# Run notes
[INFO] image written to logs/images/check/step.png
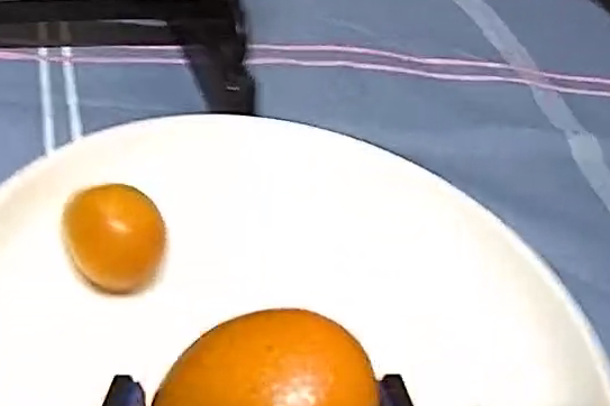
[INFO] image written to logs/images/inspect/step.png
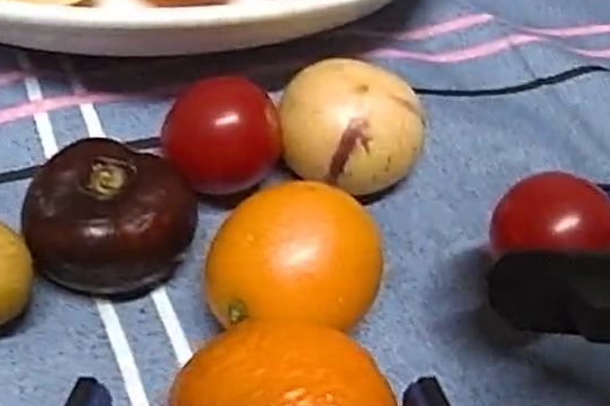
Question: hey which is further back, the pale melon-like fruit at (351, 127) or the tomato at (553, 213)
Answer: It's the pale melon-like fruit.

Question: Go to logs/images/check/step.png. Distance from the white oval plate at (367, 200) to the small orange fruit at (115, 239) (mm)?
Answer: They're about 119 millimeters apart.

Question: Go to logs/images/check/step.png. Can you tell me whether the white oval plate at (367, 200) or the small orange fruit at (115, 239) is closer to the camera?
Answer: The nearer one is the small orange fruit.

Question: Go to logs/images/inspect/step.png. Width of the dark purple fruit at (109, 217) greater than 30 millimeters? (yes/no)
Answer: Yes.

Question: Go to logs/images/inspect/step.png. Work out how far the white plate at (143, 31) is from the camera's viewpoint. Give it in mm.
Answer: Maybe 177 millimeters.

